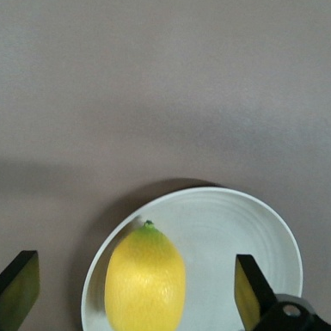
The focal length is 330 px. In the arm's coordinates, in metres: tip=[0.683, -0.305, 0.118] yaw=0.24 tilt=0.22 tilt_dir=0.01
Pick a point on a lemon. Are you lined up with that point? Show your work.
Lemon: pixel (145, 284)
Going straight down, the gripper lands at: (115, 199)
Gap right in the picture: about 0.014 m
Gap up in the picture: about -0.045 m
Picture right, in the arm's axes = (cos(yaw), sin(yaw)) = (cos(0.24), sin(0.24)) = (0.971, 0.238)
Picture up, in the arm's axes = (-sin(yaw), cos(yaw)) = (-0.238, 0.971)
Move = gap right * picture right + gap up * picture up = 0.014 * (0.971, 0.238) + (-0.045) * (-0.238, 0.971) = (0.024, -0.040) m
Target = tip + move = (0.683, -0.305) + (0.024, -0.040) = (0.707, -0.345) m
Length of the move = sqrt(0.024^2 + (-0.040)^2) = 0.047 m
Lined up (within 0.02 m)? 0.047 >= 0.02, so no
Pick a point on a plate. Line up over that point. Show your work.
Plate: pixel (242, 226)
Going straight down, the gripper lands at: (115, 199)
Gap right in the picture: about 0.110 m
Gap up in the picture: about -0.031 m
Picture right, in the arm's axes = (cos(yaw), sin(yaw)) = (cos(0.24), sin(0.24)) = (0.971, 0.238)
Picture up, in the arm's axes = (-sin(yaw), cos(yaw)) = (-0.238, 0.971)
Move = gap right * picture right + gap up * picture up = 0.110 * (0.971, 0.238) + (-0.031) * (-0.238, 0.971) = (0.114, -0.004) m
Target = tip + move = (0.683, -0.305) + (0.114, -0.004) = (0.797, -0.309) m
Length of the move = sqrt(0.114^2 + (-0.004)^2) = 0.114 m
Already lined up (within 0.02 m)? 0.114 >= 0.02, so no
